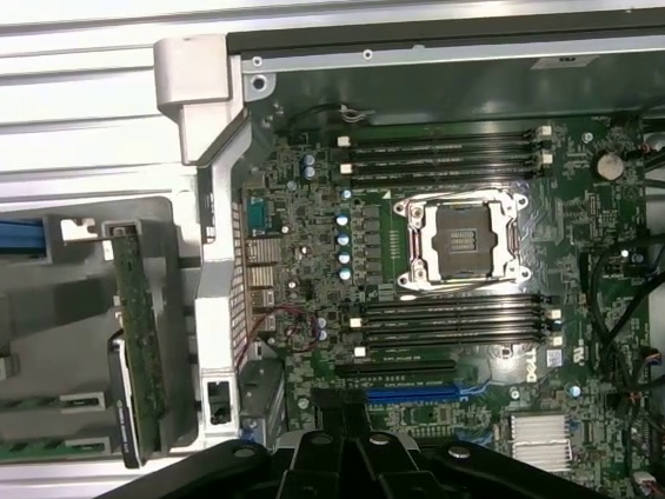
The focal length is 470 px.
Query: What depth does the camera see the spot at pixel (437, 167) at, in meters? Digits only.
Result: 0.359
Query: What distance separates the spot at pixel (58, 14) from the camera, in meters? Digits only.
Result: 0.381
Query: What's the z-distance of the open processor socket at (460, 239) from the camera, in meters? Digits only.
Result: 0.358
